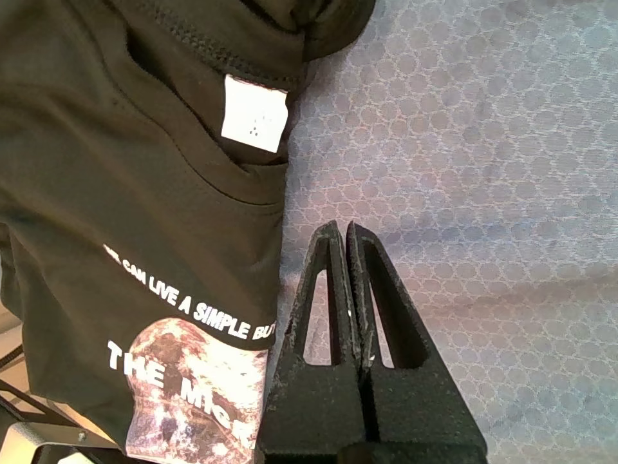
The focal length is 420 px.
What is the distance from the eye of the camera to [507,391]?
0.624 ft

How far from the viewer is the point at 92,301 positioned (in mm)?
222

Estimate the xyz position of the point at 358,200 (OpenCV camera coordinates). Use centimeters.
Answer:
(2.2, -1.4, 18.9)

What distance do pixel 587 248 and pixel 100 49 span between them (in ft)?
0.681

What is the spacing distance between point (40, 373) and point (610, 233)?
312 mm

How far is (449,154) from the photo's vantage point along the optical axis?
0.546 ft

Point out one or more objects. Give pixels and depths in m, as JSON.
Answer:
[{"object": "shirt", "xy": [89, 162], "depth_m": 0.200}]

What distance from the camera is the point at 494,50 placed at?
5.93 inches

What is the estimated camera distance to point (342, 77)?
177 millimetres

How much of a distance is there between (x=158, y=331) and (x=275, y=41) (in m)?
0.159

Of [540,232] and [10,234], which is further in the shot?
[10,234]

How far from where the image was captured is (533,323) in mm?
174

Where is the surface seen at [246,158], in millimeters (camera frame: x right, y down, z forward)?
(-27, -31, 178)

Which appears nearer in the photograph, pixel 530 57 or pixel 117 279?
pixel 530 57

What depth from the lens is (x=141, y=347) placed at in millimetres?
234

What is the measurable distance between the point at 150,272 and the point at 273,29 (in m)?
0.125

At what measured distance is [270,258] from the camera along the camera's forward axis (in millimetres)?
205
